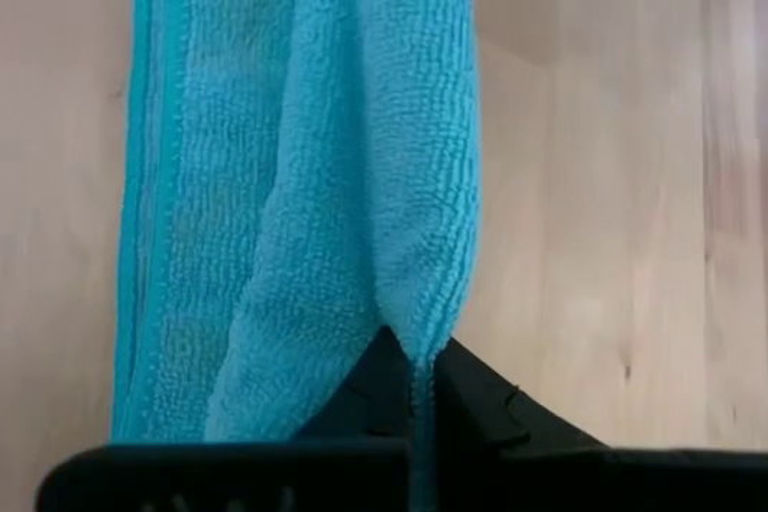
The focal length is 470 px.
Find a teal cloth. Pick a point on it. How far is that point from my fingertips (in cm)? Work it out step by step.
Where the fingertips would meet: at (415, 346), depth ≈ 11.0 cm
Teal cloth: at (337, 217), depth ≈ 11.3 cm
Ahead = object depth − fingertip depth = 11.3 − 11.0 = 0.3 cm
Right of the fingertips ≈ -1.8 cm
Down from the fingertips ≈ -3.0 cm
Straight-line distance = √(ahead² + right² + down²) = √(0.3² + (-1.8)² + (-3.0)²) = 3.5 cm
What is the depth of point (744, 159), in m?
0.244
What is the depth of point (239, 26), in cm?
13.3
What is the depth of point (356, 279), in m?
0.111
